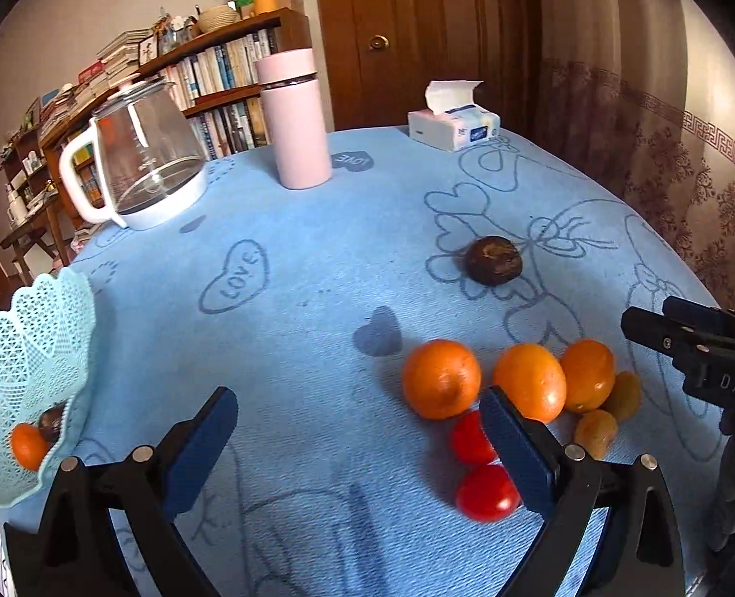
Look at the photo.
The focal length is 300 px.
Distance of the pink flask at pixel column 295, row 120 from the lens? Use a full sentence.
The camera is separated from the pink flask at pixel column 295, row 120 by 27.0 cm.
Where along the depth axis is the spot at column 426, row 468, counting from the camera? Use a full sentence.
The scene depth at the spot at column 426, row 468 is 12.4 cm.
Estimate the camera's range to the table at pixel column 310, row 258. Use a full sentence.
The z-distance from the camera to the table at pixel column 310, row 258 is 23.5 cm.
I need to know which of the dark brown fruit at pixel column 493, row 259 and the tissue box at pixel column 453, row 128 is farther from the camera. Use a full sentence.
Of the dark brown fruit at pixel column 493, row 259 and the tissue box at pixel column 453, row 128, the more distant from the viewpoint is the tissue box.
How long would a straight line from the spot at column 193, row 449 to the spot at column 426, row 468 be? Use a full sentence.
From the spot at column 193, row 449 to the spot at column 426, row 468 it is 10.2 cm.
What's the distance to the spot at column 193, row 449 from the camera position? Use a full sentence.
The estimated depth of the spot at column 193, row 449 from the camera is 7.0 cm.
